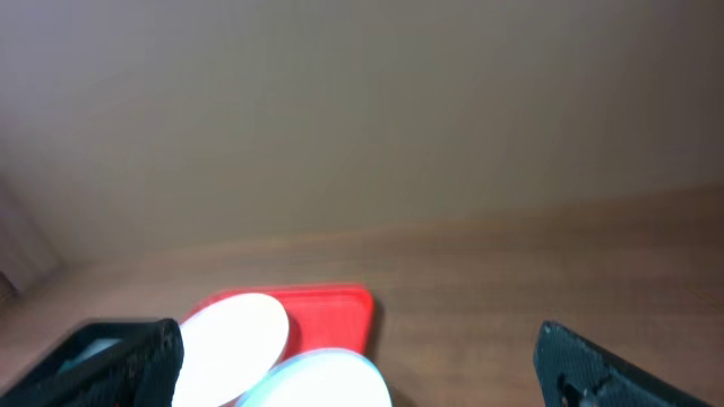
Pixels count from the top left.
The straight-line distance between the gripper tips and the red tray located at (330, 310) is 438 mm.
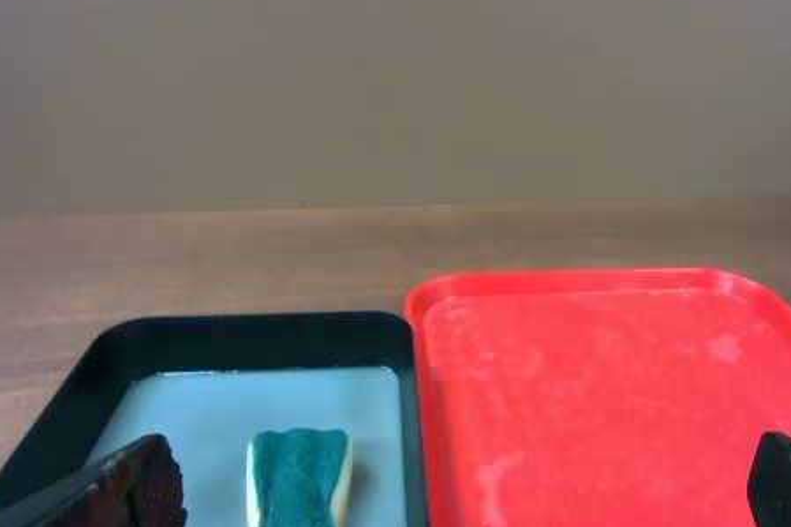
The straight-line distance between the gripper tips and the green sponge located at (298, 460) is 202 mm.
